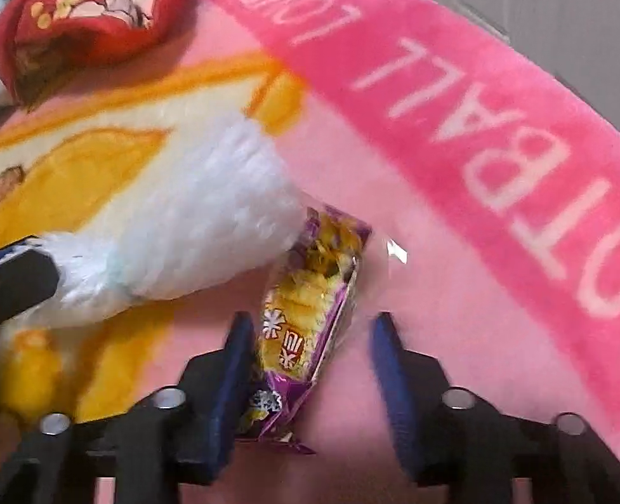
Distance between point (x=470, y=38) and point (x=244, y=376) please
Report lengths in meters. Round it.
0.21 m
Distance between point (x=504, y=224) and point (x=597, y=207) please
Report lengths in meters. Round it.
0.04 m
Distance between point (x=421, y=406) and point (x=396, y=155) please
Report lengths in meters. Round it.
0.11 m
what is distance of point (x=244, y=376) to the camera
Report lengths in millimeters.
98 mm
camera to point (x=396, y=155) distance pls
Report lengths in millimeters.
154 mm
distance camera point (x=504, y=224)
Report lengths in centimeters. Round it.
13 cm
